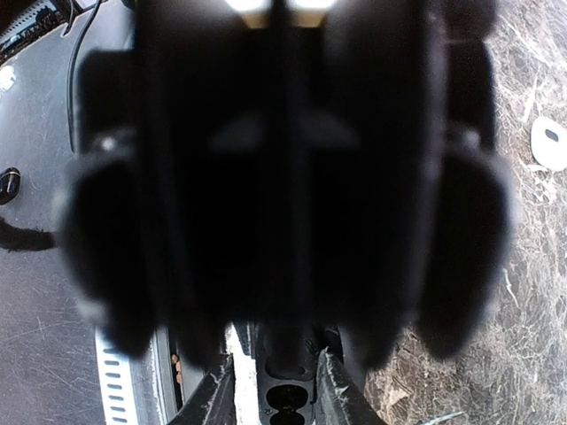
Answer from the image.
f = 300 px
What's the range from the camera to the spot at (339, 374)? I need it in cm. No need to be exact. 8 centimeters.
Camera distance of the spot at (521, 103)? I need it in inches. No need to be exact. 9 inches.
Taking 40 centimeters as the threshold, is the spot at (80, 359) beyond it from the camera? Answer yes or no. No.
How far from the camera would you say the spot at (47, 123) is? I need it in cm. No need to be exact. 32 centimeters.
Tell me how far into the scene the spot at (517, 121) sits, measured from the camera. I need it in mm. 232 millimeters.
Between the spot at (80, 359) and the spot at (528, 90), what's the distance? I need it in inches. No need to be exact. 22 inches.
